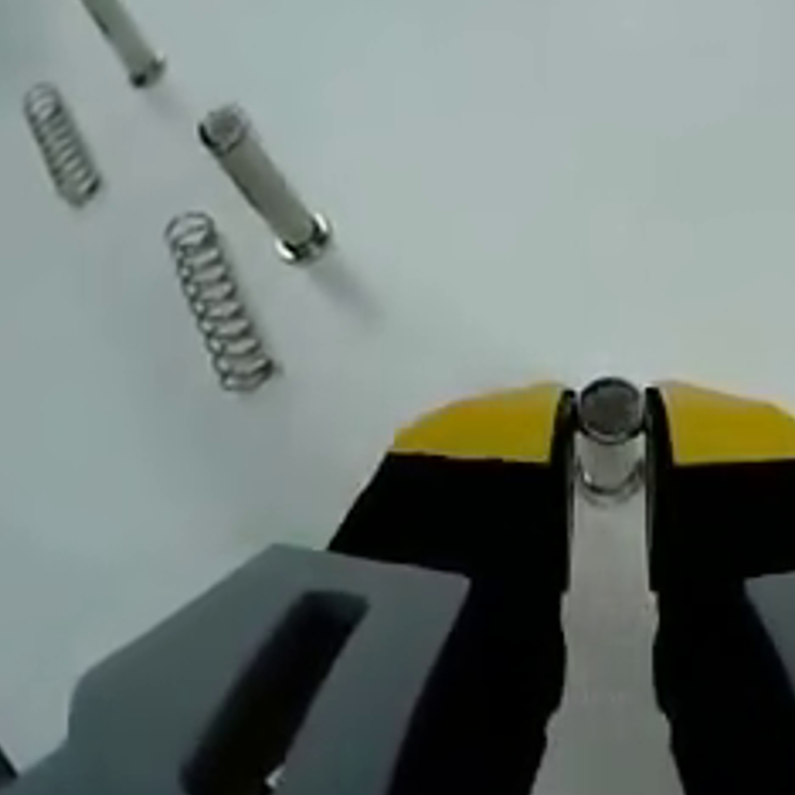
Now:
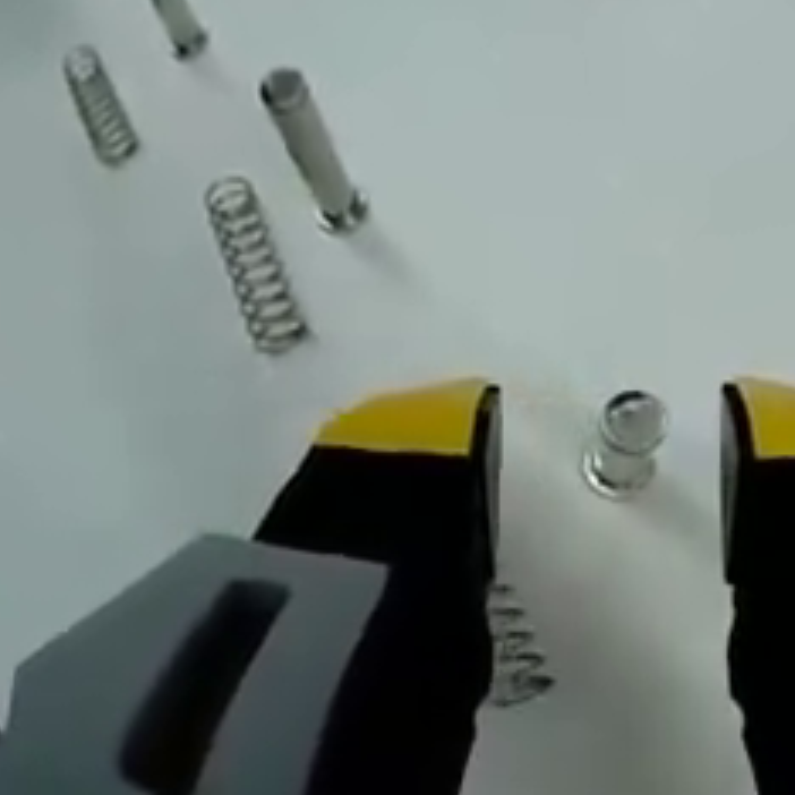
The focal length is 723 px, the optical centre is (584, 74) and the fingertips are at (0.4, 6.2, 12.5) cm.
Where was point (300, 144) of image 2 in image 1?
[249, 180]
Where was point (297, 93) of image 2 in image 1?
[237, 132]
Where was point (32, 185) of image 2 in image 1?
[3, 226]
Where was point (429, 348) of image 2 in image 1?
[397, 378]
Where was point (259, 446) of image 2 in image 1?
[234, 484]
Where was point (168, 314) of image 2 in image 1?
[138, 354]
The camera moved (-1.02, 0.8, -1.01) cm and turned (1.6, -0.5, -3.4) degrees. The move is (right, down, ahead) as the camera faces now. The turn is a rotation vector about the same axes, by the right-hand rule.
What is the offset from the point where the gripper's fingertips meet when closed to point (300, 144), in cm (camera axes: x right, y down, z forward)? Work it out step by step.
In image 1: (249, 180)
Lens distortion: too large to triangulate
Depth by eye ≈ 16.7 cm
Right of the camera ≈ -7.0 cm
Down from the camera ≈ 1.7 cm
Offset = (right, down, depth) - fingertips = (-7.0, 1.7, 16.7) - (0.4, 6.2, 12.5) = (-7.4, -4.5, 4.2) cm
Between the fingers? no
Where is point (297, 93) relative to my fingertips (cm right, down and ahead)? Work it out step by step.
In image 1: (237, 132)
Lens distortion: too large to triangulate
Depth by eye ≈ 15.5 cm
Right of the camera ≈ -6.5 cm
Down from the camera ≈ 0.4 cm
Offset = (right, down, depth) - fingertips = (-6.5, 0.4, 15.5) - (0.4, 6.2, 12.5) = (-6.9, -5.8, 3.0) cm
Between the fingers? no
